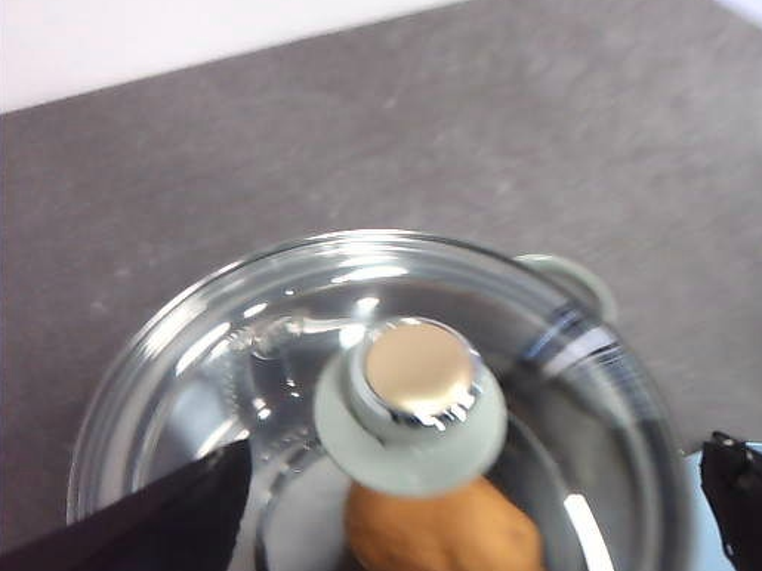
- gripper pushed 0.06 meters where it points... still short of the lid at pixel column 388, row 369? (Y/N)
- Y
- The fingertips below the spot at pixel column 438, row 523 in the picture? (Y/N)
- N
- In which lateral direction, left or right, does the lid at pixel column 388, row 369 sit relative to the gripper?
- left
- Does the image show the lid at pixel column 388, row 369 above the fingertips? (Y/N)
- Y
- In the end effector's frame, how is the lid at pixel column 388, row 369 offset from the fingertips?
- left by 0.032 meters, down by 0.026 meters and forward by 0.099 meters
